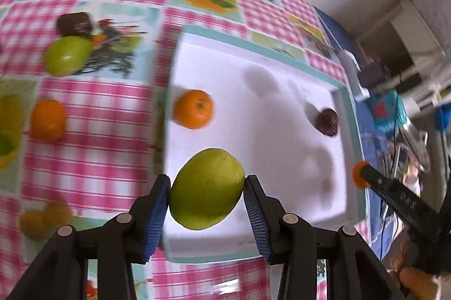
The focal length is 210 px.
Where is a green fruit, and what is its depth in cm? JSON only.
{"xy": [206, 188], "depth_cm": 9.7}
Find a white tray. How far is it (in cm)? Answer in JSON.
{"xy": [268, 131], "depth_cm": 23.0}
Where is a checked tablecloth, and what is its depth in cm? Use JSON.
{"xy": [94, 164], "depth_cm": 15.7}
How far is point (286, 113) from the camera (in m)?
0.251
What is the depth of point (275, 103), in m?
0.249
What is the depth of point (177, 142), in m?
0.187
